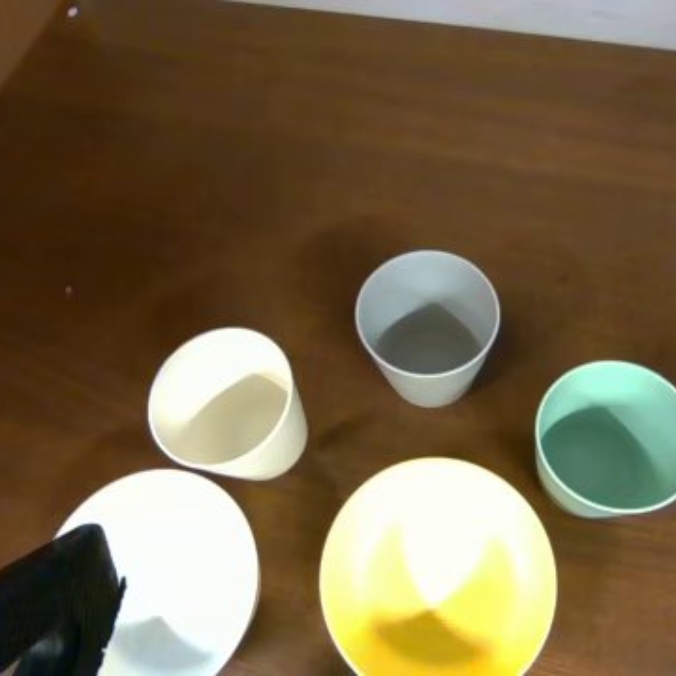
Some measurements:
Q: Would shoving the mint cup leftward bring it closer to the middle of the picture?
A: yes
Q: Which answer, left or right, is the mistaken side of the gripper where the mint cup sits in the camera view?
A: left
